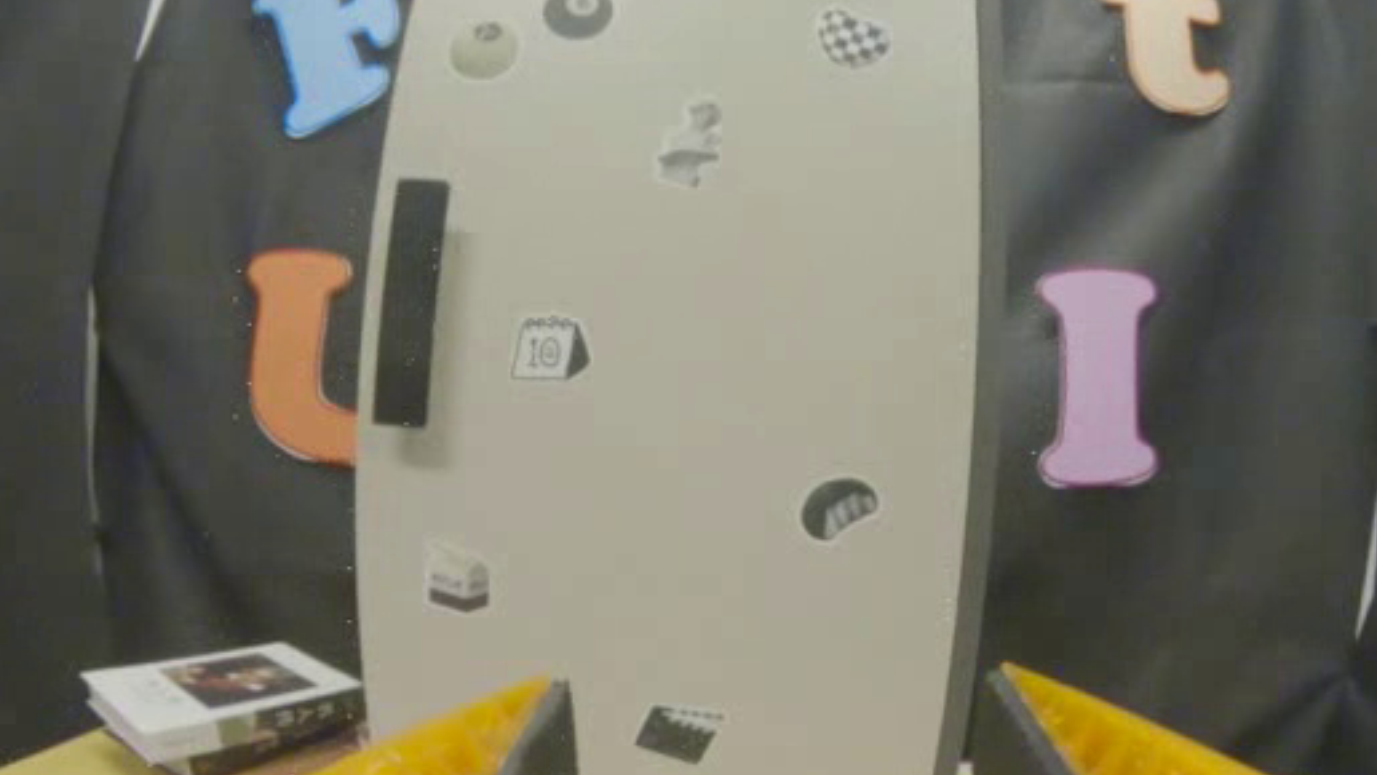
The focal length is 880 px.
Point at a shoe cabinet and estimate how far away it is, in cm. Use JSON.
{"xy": [683, 343], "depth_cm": 50.0}
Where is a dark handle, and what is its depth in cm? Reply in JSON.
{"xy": [407, 300], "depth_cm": 48.0}
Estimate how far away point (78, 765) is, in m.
0.59
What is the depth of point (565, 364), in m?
0.50
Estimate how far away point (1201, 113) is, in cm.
100.5
